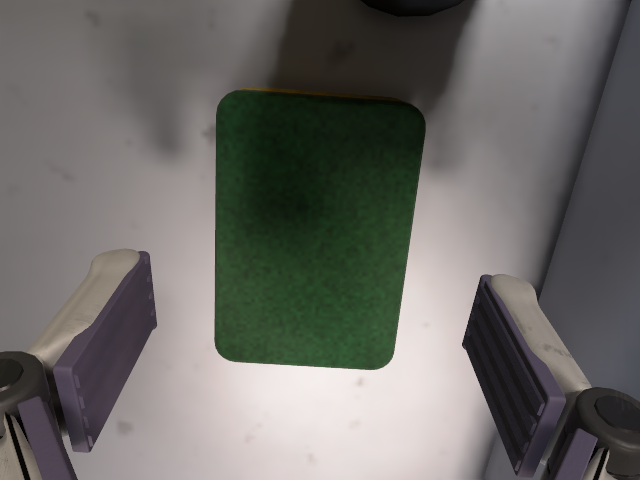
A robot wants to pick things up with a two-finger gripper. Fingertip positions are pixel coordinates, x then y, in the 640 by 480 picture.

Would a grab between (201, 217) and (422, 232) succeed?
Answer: Yes

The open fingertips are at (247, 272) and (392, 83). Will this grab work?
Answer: No

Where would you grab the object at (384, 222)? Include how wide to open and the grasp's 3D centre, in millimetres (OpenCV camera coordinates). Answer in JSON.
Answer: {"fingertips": [[195, 214], [428, 230]], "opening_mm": 88, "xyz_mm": [-3, -6, 188]}

